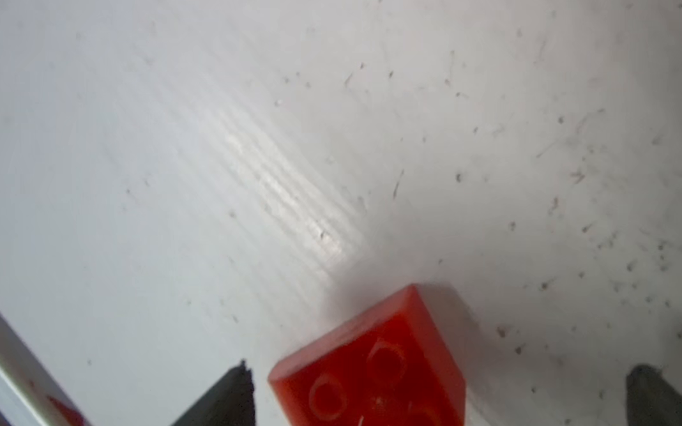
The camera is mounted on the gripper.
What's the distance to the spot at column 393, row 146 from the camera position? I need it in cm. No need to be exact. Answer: 12 centimeters
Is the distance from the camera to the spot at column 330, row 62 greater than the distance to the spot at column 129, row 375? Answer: no
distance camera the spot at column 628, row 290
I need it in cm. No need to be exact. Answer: 11 centimeters
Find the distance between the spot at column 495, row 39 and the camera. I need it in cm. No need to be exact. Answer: 11 centimeters
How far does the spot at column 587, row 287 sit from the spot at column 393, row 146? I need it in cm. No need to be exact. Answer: 7 centimeters
